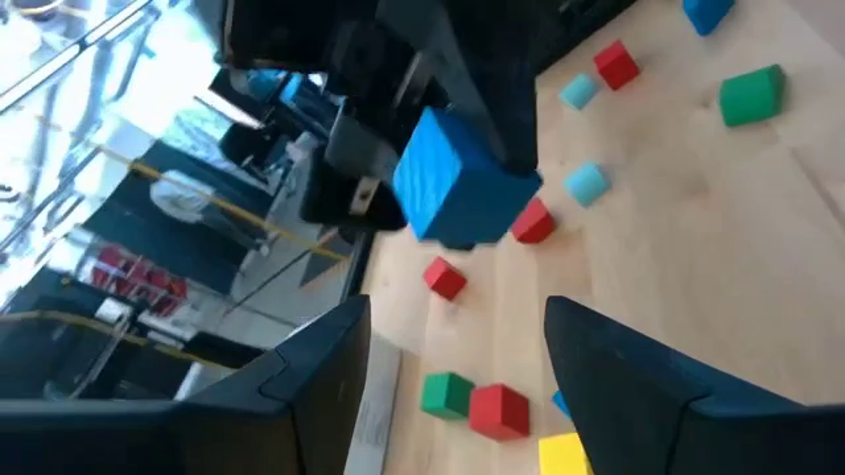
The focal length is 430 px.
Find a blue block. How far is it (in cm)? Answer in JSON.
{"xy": [462, 198], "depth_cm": 11.9}
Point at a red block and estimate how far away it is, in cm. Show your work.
Location: (499, 416)
Edges: (468, 414), (528, 411)
Span in the image = sqrt((528 - 468)**2 + (414 - 411)**2) = 60 px
True span ~ 4.2 cm
Distance from the camera = focal length * true span / span in the image = 430 * 4.2 / 60 = 30.1 cm
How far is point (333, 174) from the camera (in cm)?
20.5
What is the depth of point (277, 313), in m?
3.663
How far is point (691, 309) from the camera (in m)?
0.256
